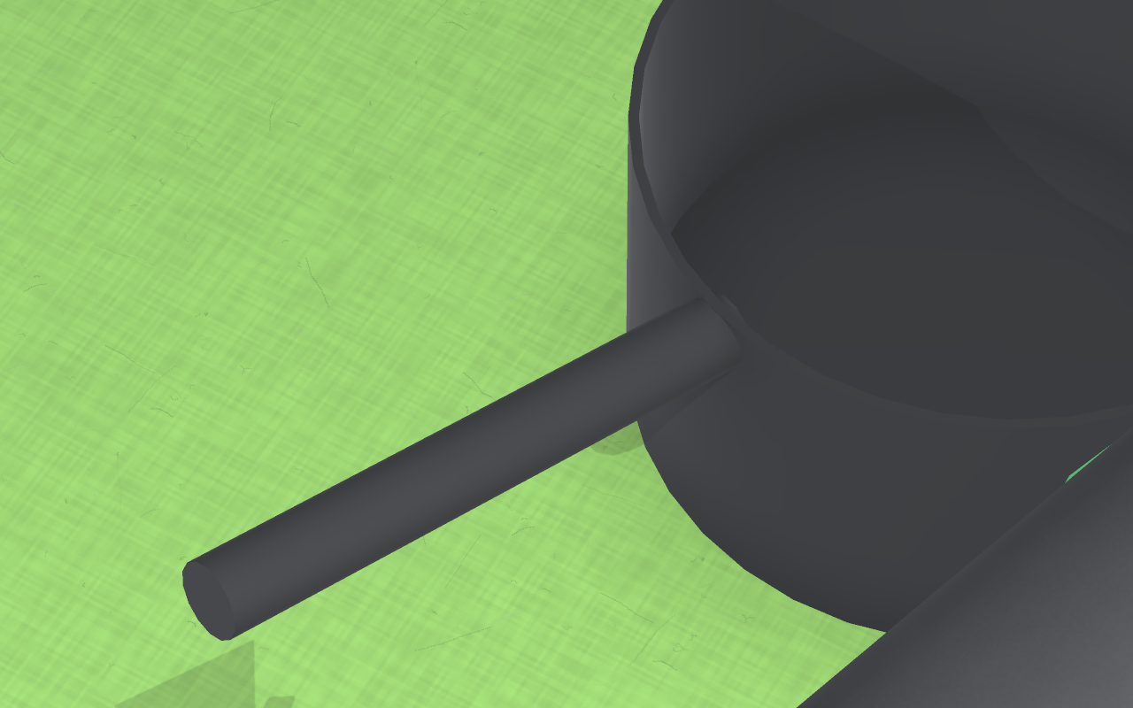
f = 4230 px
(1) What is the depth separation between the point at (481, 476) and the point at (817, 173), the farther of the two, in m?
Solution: 0.21
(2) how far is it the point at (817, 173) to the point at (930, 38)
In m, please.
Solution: 0.05
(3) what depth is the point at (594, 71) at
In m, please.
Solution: 1.32
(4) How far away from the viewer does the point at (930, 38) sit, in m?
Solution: 1.28
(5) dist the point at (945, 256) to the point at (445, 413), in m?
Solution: 0.16
